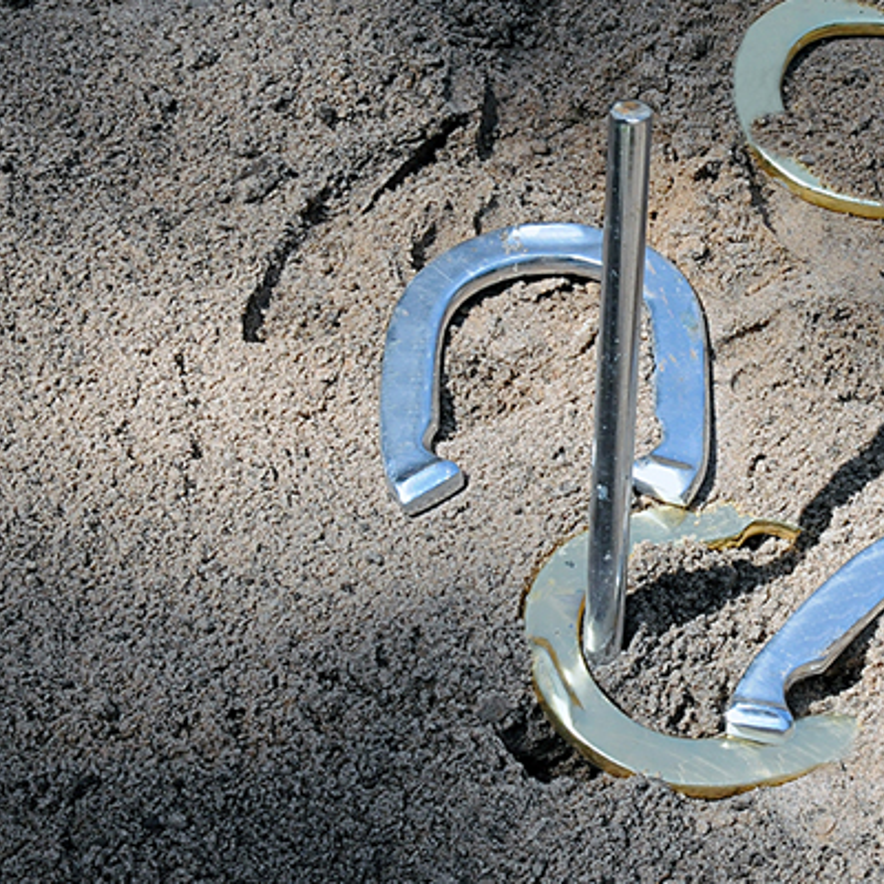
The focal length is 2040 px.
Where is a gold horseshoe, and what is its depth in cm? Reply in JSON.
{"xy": [626, 732], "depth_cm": 107.7}
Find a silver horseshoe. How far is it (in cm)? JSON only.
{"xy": [538, 261], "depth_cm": 128.9}
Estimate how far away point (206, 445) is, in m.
1.178
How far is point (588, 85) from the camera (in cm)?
142.3
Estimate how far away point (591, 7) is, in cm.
146.8
